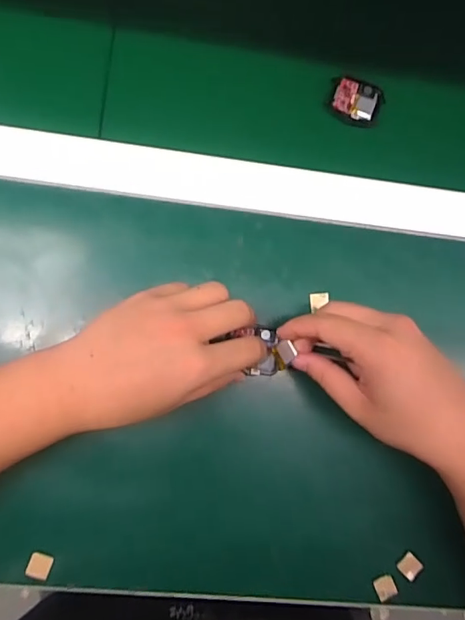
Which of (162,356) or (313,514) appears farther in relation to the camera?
(313,514)

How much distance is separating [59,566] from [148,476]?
88 millimetres

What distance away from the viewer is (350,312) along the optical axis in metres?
0.314

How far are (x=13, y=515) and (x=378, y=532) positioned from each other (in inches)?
10.99

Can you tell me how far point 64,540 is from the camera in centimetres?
34.7

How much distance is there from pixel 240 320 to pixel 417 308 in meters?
0.169

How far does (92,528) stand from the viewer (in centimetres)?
35.3

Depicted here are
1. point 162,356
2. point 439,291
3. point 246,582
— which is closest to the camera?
point 162,356

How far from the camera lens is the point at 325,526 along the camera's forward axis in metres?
0.365

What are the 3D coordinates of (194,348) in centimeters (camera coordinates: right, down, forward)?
(-2.3, 2.4, 28.4)

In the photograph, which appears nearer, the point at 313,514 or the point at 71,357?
the point at 71,357

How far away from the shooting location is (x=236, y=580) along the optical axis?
35.1 centimetres

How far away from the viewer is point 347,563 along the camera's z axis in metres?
0.365

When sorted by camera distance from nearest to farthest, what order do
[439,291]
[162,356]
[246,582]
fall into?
[162,356]
[246,582]
[439,291]

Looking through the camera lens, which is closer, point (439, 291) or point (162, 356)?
point (162, 356)

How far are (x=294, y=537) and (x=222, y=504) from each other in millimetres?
61

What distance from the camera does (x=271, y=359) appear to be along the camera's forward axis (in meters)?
0.359

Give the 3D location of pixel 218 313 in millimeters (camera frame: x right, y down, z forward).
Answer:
(-9, 2, 302)

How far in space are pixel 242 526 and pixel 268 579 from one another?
0.143ft

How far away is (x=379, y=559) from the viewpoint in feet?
1.208

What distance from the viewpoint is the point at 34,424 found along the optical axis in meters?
0.284

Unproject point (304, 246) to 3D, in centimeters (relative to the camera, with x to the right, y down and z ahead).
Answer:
(5.8, -5.2, 37.7)

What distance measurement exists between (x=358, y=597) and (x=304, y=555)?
0.177 feet
